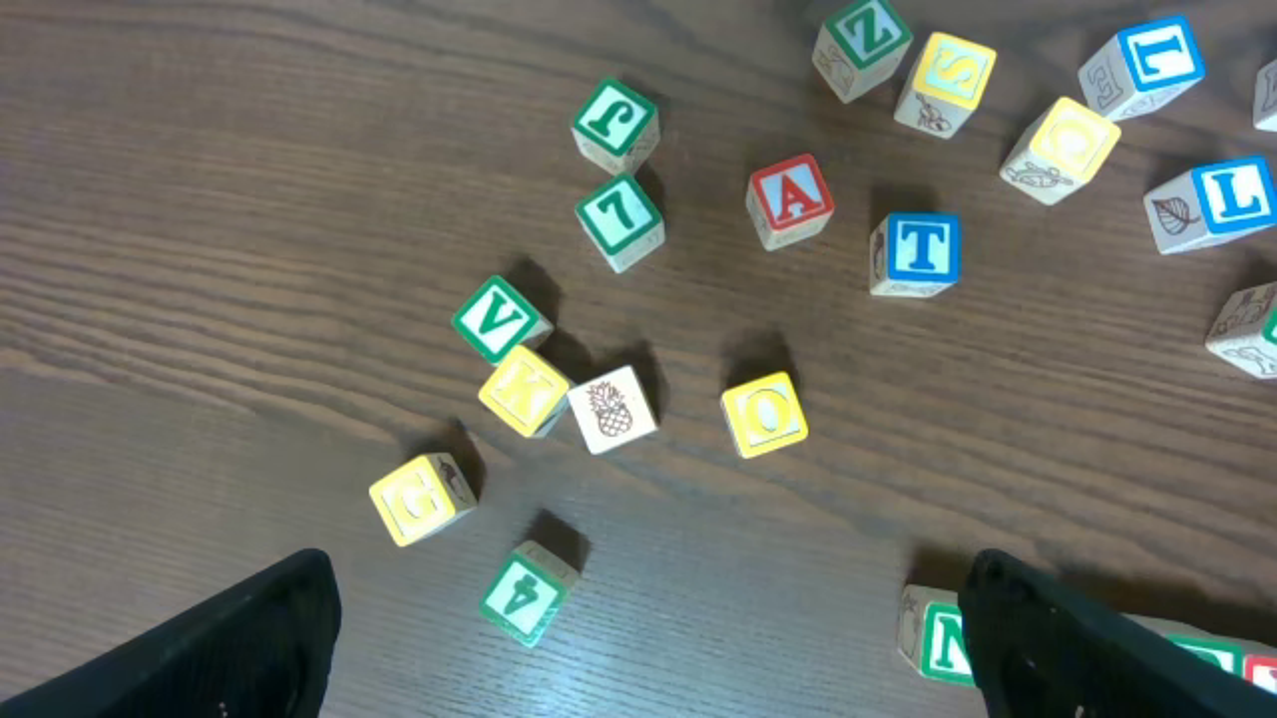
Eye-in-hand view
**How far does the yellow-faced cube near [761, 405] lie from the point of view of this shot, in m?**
About 0.275 m.

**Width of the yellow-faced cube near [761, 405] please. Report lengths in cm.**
About 3.0 cm.

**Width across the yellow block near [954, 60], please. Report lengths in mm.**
About 30 mm.

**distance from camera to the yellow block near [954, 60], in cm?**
About 28.6 cm.

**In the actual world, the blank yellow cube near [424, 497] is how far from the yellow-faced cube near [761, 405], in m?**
About 0.150 m.

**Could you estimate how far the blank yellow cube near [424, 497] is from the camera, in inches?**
About 11.0 in.

